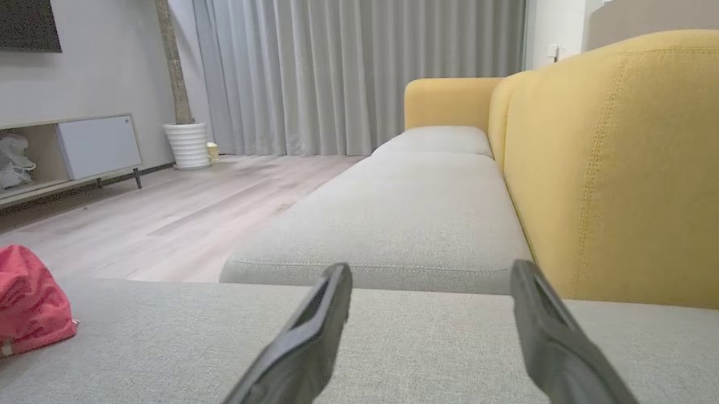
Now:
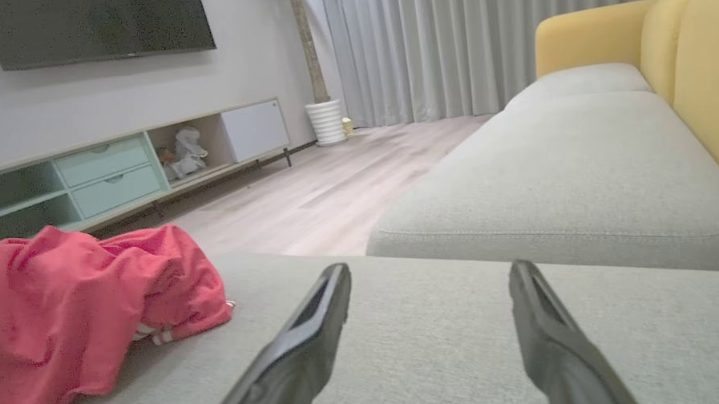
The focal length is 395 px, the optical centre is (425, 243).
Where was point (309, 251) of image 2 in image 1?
[159, 277]
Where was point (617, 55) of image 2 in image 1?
[471, 120]
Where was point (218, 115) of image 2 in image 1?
[55, 125]
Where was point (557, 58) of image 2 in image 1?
[422, 116]
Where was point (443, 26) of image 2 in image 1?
[321, 68]
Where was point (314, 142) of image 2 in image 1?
[171, 164]
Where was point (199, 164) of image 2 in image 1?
[23, 178]
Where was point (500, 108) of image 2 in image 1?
[370, 152]
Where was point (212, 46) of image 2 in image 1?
[56, 49]
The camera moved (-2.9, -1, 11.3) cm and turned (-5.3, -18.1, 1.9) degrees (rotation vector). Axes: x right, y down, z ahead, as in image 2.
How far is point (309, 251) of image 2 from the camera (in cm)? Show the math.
In image 1: (159, 277)
Lens distortion: small
Without the rotation = (159, 277) rotated by (5.3, 18.1, -1.9) degrees = (314, 244)
Shift in y = 244 - 251 = -7 px, too small to triangulate
Estimated depth ≈ 145.2 cm
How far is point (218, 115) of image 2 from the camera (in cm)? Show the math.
In image 1: (55, 125)
Lens distortion: too large to triangulate
Estimated depth ≈ 238.2 cm
